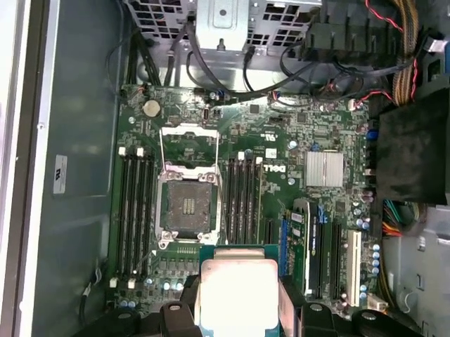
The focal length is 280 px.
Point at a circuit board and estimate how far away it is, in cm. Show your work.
Location: (283, 172)
Edges: (113, 198), (367, 213)
Size in the image = sqrt((367 - 113)**2 + (213 - 198)**2) = 254 px
Actual size ~ 30.5 cm
Depth = focal length * actual size / size in the image = 280 * 30.5 / 254 = 33.6 cm
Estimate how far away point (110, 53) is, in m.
0.30
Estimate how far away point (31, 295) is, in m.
0.17
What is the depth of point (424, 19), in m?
0.28
